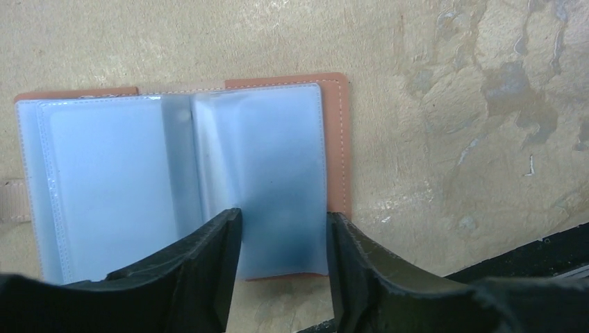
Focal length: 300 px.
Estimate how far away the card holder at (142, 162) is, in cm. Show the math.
Physical size ≈ 13.9 cm
Edges: (30, 195), (325, 178)
Size in the image = √((325 − 30)² + (195 − 178)²) = 295 px
Depth = focal length × physical size / size in the image = 300 × 13.9 / 295 = 14.1 cm
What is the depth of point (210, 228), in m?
0.113
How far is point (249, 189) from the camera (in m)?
0.144
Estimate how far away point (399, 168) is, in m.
0.157
